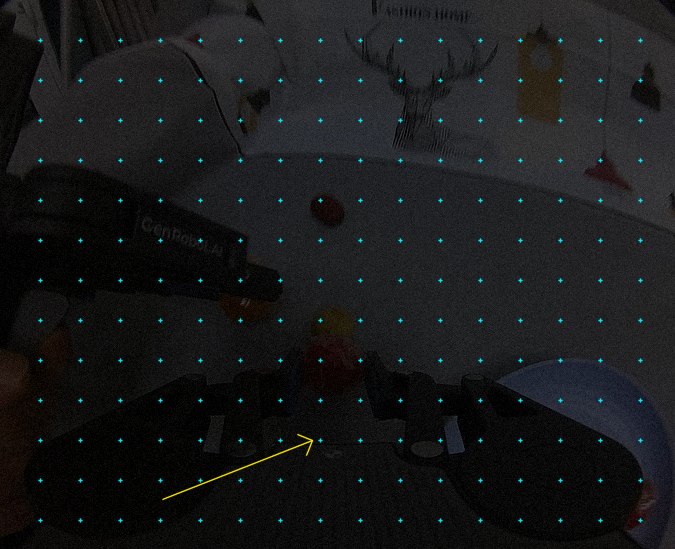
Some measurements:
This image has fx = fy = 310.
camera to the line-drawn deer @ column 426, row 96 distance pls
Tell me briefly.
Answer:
Roughly 33.3 cm from the viewpoint.
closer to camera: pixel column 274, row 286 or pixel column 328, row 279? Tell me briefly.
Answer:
Should be pixel column 274, row 286.
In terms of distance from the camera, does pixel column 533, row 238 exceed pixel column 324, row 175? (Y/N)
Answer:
N.
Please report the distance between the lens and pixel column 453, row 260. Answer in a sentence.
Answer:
It's roughly 22.6 cm from the lens.
